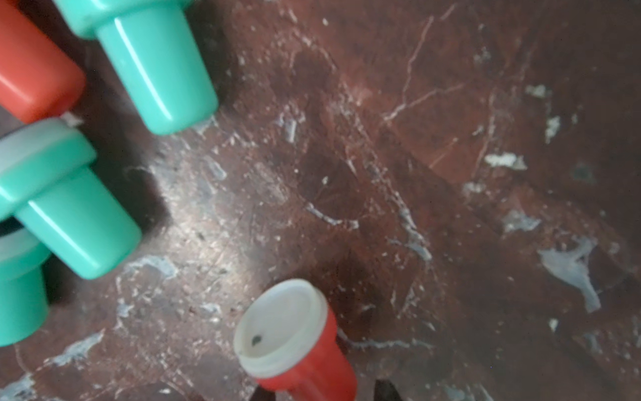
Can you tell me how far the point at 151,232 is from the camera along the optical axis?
0.100 m

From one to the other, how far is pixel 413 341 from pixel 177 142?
0.090 metres

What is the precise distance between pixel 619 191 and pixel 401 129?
0.209 feet

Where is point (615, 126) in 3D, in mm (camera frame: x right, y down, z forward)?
(79, -18, 89)

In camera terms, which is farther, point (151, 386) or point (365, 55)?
point (151, 386)

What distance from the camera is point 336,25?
86mm

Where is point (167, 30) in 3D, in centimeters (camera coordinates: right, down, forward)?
(-3.2, -3.3, 7.1)

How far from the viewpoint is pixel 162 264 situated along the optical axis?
102 millimetres

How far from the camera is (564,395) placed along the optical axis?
0.108m

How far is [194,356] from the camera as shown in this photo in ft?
0.357

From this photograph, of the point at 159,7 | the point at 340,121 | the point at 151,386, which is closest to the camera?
the point at 159,7

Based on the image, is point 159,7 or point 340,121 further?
point 340,121

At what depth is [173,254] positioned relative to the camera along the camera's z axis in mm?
101

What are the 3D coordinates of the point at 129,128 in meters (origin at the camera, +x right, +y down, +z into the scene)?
(-0.053, -0.018, 0.093)

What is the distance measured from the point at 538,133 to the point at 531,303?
0.048 metres

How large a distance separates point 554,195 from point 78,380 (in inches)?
6.27

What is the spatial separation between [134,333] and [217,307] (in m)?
0.029

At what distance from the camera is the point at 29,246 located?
0.085 meters

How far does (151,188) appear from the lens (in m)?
0.097

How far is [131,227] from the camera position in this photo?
9.1 centimetres

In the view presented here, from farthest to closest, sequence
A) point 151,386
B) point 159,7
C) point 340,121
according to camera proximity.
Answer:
point 151,386
point 340,121
point 159,7

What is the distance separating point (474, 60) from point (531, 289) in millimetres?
65
